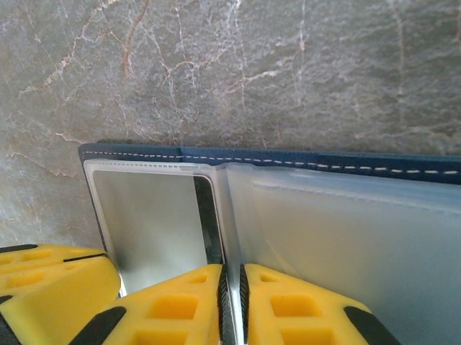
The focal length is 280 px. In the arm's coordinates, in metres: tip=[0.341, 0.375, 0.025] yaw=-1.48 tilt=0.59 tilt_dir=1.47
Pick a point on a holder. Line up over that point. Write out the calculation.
Holder: pixel (130, 152)
Spot straight below the gripper: (234, 275)
Offset right in the image ≈ -0.045 m
Offset up in the image ≈ 0.035 m
Image right, in the arm's axes = (cos(yaw), sin(yaw)) = (cos(-1.48), sin(-1.48)) = (0.091, -0.996)
Image up, in the arm's axes = (-sin(yaw), cos(yaw)) = (0.996, 0.091)
Move = offset right × image right + offset up × image up = -0.045 × (0.091, -0.996) + 0.035 × (0.996, 0.091) = (0.031, 0.048) m
Goal = tip + move = (0.341, 0.375) + (0.031, 0.048) = (0.372, 0.423) m
Length of the move = √(0.031² + 0.048²) = 0.057 m
Lined up already (within 0.02 m)? 0.057 ≥ 0.02, so no
